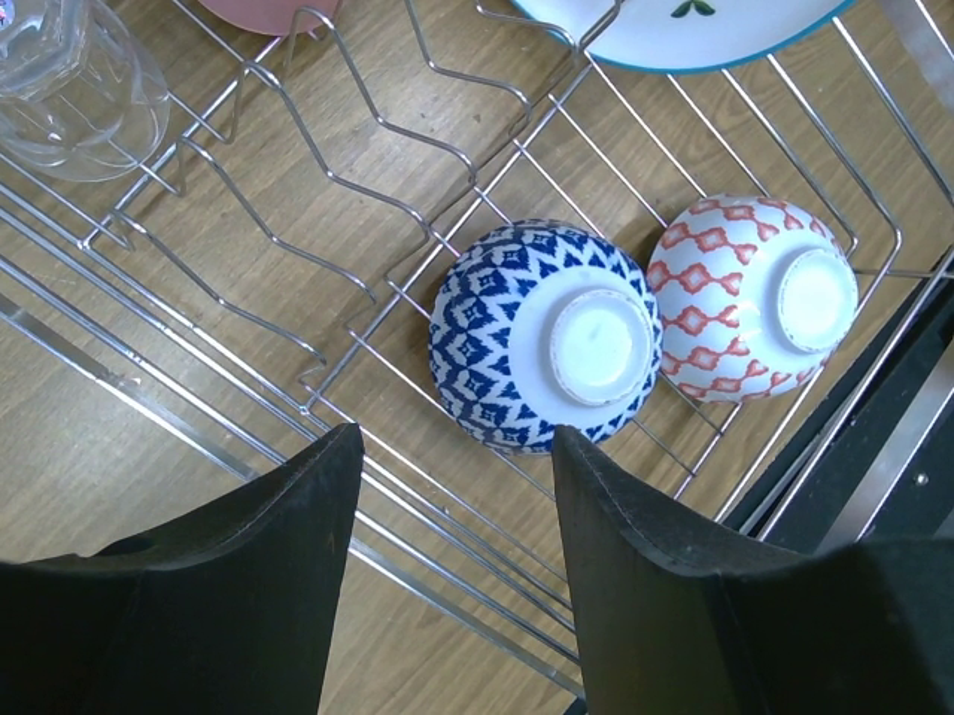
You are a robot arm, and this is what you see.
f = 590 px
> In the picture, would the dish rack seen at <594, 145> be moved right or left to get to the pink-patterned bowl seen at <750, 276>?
Right
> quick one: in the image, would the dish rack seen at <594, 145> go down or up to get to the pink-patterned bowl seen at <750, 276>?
Down
